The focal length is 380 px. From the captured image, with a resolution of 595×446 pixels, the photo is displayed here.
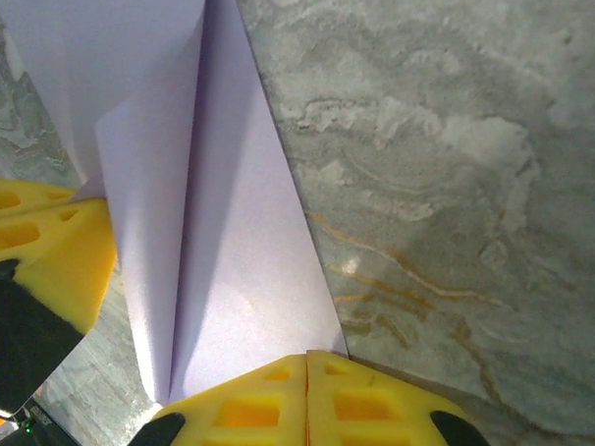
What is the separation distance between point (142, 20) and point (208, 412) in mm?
86

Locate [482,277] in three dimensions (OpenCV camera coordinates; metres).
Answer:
(0.031, 0.009, 0.062)

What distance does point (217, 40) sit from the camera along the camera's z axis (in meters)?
0.080

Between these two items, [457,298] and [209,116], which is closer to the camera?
[457,298]

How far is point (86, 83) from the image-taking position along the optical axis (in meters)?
0.117

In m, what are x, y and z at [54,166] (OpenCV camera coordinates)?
(-0.099, -0.023, 0.157)

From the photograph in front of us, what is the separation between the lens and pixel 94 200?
0.410ft

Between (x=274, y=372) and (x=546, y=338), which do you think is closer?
(x=546, y=338)

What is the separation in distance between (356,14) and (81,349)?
0.245 m

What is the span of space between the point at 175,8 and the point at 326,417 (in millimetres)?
86

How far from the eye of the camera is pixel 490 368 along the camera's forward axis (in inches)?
2.64

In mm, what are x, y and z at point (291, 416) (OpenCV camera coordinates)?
(-1, 32, 63)

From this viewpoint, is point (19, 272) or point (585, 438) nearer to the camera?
point (585, 438)

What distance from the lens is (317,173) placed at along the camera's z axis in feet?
0.249

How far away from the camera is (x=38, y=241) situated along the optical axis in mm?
106

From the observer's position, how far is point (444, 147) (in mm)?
59

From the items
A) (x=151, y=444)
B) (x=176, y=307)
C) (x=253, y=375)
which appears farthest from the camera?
(x=176, y=307)

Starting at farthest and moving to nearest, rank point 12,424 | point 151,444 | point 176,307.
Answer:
point 12,424 > point 176,307 > point 151,444

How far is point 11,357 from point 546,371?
0.130 meters

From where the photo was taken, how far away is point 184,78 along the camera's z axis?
0.272 ft

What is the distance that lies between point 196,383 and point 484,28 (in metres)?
0.139

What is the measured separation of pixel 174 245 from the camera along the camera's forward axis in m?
0.106

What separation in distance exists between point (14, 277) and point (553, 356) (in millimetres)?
118
